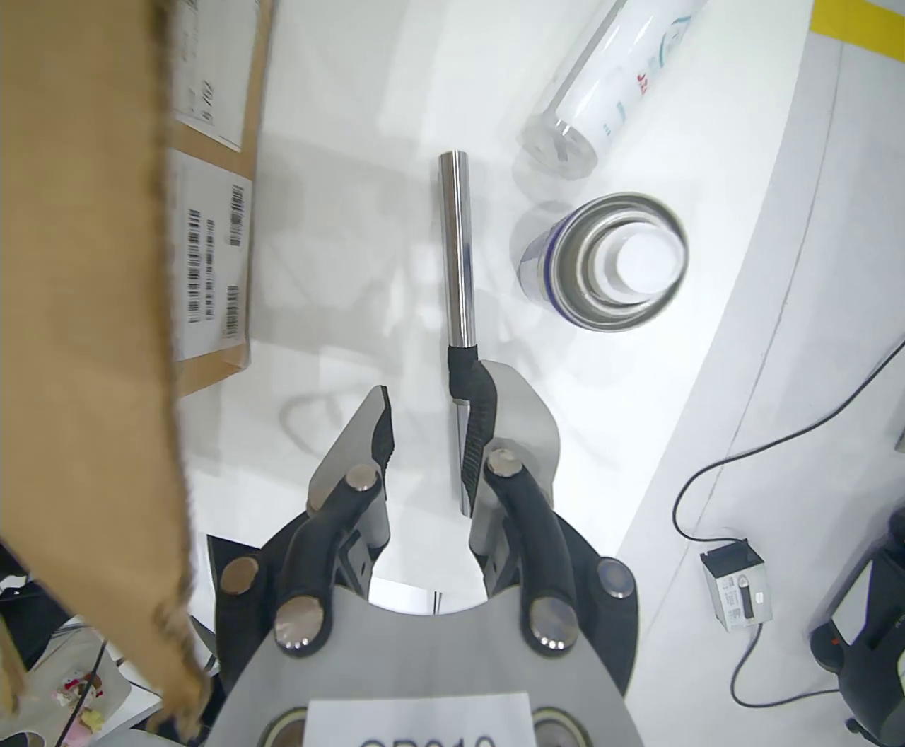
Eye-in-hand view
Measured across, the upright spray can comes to 5 centimeters.
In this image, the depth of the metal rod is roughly 19 centimeters.
